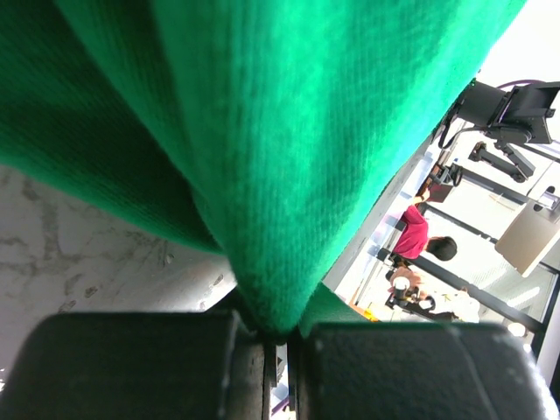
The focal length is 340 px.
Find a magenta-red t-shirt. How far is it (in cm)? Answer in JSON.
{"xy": [411, 244], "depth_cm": 258.8}
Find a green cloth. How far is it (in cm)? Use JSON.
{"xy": [243, 129], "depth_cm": 5.0}
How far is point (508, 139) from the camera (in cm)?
52.9
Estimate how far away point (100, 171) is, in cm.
5.8
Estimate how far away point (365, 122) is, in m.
0.062
